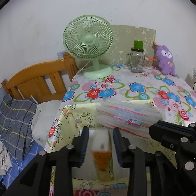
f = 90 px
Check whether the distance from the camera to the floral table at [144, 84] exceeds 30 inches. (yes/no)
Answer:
No
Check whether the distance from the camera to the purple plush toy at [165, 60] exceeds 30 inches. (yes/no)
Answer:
No
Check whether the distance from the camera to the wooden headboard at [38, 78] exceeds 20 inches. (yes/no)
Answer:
Yes
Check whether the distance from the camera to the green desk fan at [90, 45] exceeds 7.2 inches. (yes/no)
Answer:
Yes
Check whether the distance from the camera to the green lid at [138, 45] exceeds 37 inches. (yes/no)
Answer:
No
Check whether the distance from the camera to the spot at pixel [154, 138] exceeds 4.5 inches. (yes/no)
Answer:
No
